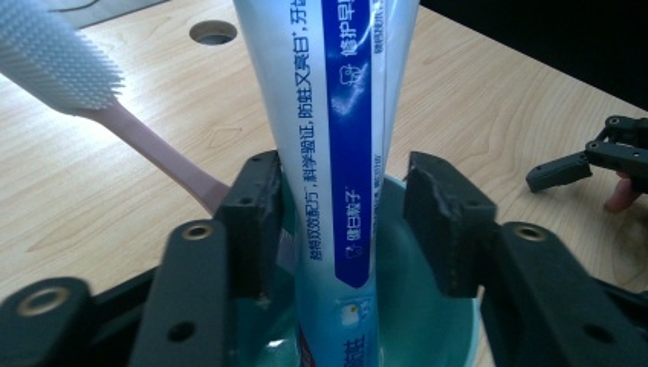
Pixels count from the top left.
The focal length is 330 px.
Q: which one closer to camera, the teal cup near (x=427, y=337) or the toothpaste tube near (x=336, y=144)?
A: The toothpaste tube, it seems.
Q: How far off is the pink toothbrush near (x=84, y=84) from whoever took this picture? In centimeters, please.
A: The depth is 6.2 cm.
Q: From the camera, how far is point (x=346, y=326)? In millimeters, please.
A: The camera is 106 mm from point (x=346, y=326).
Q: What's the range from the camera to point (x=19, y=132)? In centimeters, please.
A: 24.5 cm, roughly.
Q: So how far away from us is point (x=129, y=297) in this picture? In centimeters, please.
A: It's about 6.5 cm away.
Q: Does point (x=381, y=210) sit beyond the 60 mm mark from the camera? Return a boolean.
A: true
